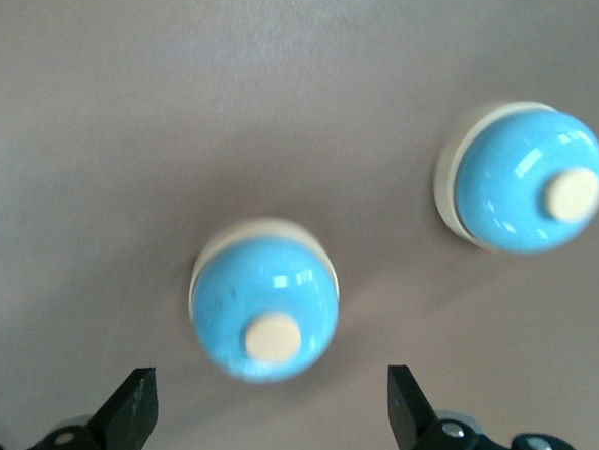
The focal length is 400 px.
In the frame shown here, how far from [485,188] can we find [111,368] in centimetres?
17.7

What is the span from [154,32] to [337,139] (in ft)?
0.258

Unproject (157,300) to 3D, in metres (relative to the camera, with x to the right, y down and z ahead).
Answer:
(-0.062, 0.033, 0.171)

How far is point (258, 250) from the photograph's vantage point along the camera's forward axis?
14.1cm

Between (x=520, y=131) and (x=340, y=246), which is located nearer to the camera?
(x=520, y=131)

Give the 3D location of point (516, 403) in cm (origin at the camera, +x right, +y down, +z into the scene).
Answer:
(12.6, 10.4, 22.5)

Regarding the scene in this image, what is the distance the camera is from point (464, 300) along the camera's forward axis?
197 mm

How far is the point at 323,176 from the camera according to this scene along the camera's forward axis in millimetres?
166

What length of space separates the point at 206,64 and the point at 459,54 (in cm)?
10.0

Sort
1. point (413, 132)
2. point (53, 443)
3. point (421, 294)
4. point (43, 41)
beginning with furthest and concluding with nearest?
point (421, 294) → point (413, 132) → point (43, 41) → point (53, 443)

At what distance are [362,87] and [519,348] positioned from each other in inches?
6.47

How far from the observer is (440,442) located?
99 mm

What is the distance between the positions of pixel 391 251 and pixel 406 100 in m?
0.067

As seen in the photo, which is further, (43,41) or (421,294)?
(421,294)

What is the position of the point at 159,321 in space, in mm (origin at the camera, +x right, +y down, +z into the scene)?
(-62, 43, 174)

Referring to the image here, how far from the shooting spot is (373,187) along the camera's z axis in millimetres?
171

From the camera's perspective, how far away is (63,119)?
14.4 centimetres

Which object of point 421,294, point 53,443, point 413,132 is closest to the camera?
point 53,443

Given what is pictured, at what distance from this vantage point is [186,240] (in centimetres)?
16.5

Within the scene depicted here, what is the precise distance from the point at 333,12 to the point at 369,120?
43 mm

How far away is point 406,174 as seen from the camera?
0.563 feet

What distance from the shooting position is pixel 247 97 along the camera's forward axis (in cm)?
15.2

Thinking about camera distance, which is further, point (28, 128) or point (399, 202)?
point (399, 202)
